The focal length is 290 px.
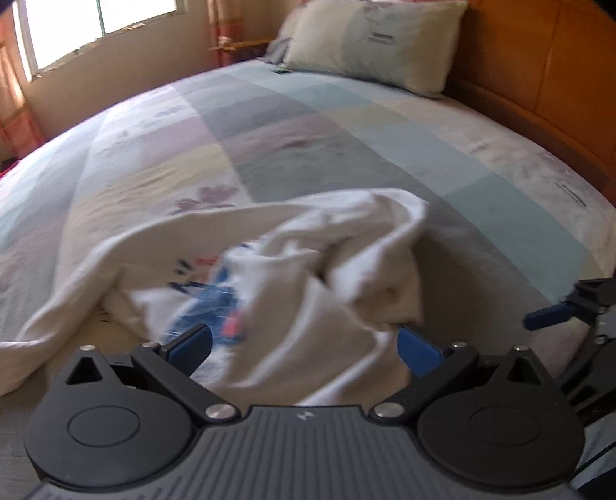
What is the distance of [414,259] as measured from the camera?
314mm

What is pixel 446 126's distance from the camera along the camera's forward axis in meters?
0.551

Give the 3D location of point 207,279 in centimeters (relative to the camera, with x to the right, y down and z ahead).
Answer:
(-10.3, 2.1, 29.6)

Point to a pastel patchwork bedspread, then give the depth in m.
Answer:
(346,146), 0.488 m

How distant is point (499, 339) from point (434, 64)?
751 mm

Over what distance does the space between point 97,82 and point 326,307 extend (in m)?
2.492

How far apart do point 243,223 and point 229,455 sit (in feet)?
0.962

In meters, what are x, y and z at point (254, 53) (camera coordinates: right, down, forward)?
(-0.362, -1.507, 1.689)

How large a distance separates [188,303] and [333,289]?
14.2cm

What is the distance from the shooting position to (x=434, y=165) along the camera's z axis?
0.443m

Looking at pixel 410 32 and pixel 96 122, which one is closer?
pixel 410 32

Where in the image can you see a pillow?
[369, 42]

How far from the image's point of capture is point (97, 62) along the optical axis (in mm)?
1363

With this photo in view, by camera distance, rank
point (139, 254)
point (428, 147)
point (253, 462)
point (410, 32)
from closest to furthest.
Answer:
point (253, 462) → point (139, 254) → point (428, 147) → point (410, 32)

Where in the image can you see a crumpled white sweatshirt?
[319,269]

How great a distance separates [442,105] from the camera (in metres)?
0.646

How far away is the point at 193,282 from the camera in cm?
29.6

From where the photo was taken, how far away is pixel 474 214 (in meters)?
0.359

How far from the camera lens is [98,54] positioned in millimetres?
1326

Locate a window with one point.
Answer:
[96,27]

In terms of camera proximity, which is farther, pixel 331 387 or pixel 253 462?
pixel 331 387

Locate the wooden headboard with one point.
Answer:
[539, 77]
